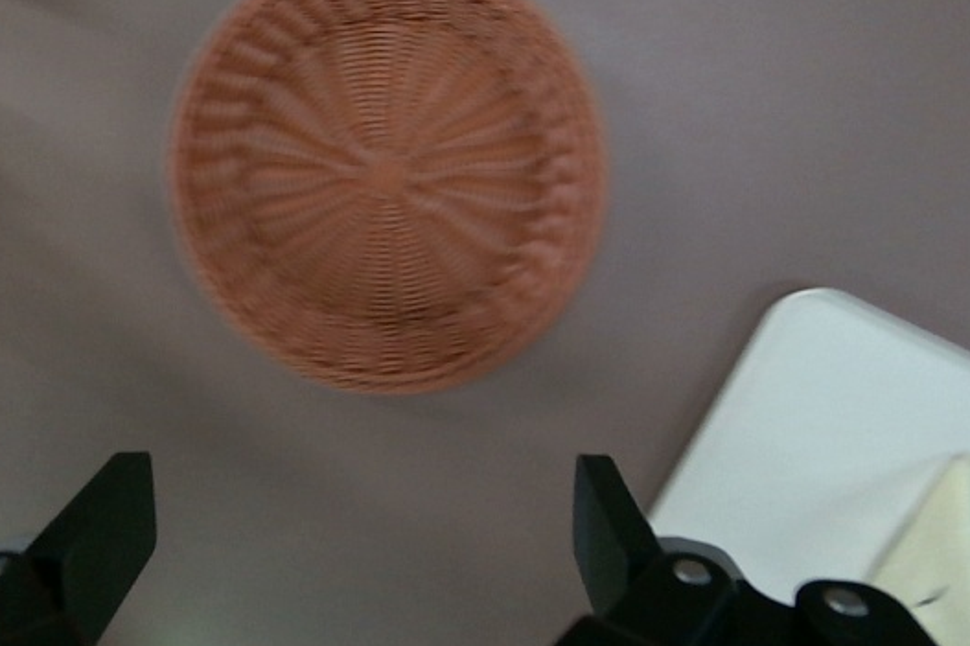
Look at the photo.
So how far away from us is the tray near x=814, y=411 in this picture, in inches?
19.6 in
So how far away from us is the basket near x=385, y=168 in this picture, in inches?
20.0 in
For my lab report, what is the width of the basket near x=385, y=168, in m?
0.292 m
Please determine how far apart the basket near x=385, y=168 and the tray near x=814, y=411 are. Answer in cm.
34.7 cm
